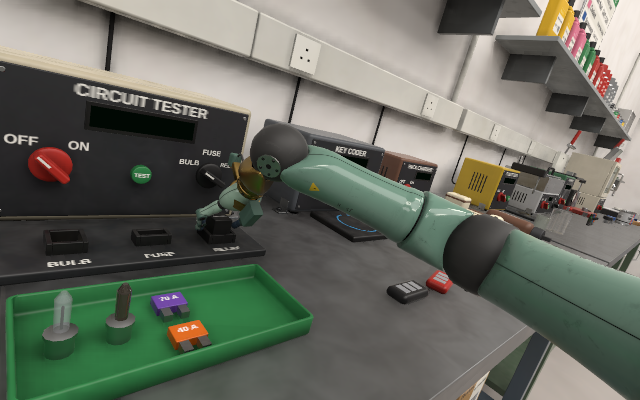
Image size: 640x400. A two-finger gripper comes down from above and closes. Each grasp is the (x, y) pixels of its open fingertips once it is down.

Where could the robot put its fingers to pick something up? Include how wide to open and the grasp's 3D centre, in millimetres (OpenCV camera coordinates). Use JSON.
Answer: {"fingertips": [[82, 318], [156, 316]], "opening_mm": 53, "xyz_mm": [-164, 97, 281]}

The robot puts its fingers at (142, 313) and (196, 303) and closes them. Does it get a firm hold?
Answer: Yes

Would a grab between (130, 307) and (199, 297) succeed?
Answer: Yes

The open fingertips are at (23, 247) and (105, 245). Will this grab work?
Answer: Yes

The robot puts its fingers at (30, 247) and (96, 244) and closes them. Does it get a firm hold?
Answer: Yes

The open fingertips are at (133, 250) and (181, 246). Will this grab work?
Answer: No

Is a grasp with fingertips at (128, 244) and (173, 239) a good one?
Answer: Yes

